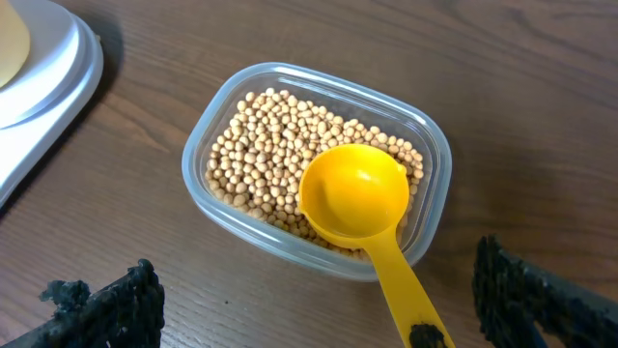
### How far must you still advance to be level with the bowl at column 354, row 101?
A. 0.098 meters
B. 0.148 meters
B.

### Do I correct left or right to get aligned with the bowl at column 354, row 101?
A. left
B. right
B.

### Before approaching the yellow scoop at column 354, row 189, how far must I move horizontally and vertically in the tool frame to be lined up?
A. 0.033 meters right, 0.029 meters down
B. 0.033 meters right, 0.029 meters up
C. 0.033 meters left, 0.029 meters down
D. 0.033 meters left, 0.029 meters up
A.

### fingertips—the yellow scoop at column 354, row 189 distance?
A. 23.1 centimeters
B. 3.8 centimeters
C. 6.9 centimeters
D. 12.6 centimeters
D.

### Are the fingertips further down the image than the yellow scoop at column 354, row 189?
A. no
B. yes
B.

